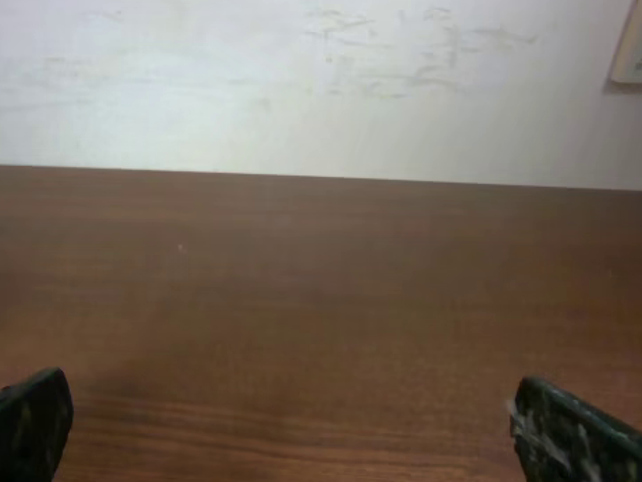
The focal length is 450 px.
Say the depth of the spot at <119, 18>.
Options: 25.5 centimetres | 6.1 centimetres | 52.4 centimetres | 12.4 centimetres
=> 52.4 centimetres
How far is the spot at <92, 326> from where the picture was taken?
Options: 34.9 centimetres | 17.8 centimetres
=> 34.9 centimetres
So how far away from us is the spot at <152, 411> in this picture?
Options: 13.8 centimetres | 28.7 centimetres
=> 28.7 centimetres
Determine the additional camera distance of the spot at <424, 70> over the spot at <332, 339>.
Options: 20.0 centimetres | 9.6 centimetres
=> 20.0 centimetres
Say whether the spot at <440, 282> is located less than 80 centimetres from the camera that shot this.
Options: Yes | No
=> Yes
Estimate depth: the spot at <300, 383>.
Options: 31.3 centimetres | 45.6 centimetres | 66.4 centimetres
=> 31.3 centimetres
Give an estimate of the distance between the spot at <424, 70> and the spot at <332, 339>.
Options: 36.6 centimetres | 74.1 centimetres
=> 36.6 centimetres
